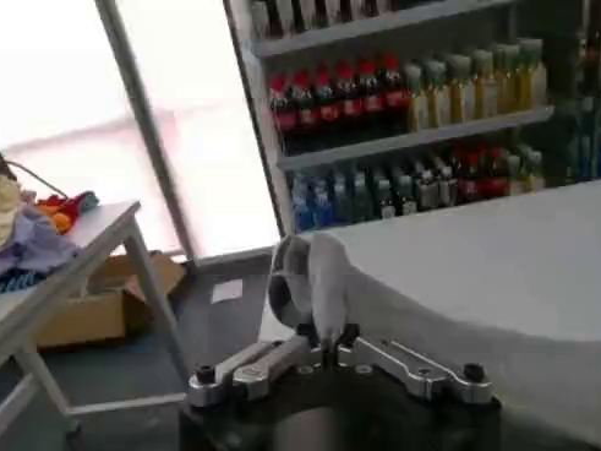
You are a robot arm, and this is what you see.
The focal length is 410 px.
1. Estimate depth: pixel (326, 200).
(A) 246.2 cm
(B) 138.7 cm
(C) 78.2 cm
B
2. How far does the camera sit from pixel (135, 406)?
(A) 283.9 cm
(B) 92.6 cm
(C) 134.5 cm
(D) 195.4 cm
C
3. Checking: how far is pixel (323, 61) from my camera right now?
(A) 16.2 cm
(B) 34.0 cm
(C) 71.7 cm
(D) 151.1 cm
D
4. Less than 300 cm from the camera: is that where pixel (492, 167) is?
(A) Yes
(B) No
A
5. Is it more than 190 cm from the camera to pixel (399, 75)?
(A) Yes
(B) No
B
